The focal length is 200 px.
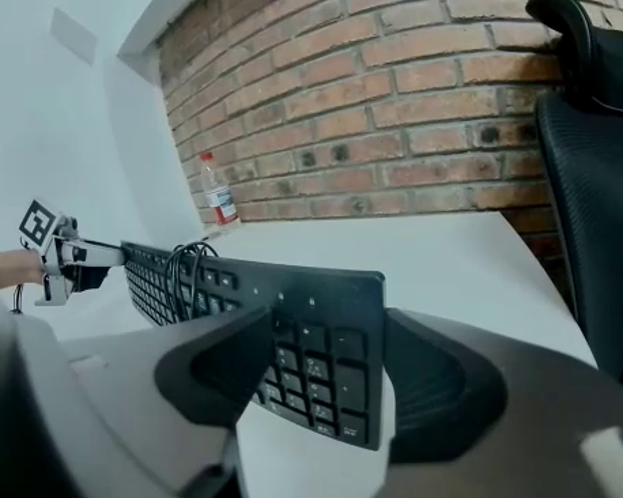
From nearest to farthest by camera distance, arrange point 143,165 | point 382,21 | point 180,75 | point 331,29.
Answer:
point 382,21, point 331,29, point 180,75, point 143,165

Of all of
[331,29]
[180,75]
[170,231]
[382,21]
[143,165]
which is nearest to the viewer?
[382,21]

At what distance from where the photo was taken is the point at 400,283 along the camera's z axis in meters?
0.245

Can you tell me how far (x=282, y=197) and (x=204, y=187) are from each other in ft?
0.685

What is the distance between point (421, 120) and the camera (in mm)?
288

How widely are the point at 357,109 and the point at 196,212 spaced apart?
661 millimetres

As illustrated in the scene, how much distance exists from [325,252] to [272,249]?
118 millimetres

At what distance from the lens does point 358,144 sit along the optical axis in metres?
0.361

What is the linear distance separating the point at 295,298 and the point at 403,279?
197 millimetres

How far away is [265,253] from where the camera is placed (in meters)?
0.409

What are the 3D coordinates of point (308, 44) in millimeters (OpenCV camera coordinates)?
(-15, -400, 286)

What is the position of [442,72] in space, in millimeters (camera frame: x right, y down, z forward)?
(221, -289, 226)

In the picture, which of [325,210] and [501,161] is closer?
[501,161]

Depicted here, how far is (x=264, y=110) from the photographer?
0.403 metres

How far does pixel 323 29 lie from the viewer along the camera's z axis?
0.849ft

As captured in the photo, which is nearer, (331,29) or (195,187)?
(331,29)

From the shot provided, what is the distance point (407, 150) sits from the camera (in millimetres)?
327

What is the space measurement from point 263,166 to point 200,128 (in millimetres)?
260

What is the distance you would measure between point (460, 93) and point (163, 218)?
34.05 inches

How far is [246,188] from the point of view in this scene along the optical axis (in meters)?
0.545

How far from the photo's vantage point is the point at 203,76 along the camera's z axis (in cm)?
41.7

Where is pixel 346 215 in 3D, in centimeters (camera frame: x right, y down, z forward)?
(7.8, -7.5, 45.6)

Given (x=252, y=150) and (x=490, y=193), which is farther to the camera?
(x=252, y=150)
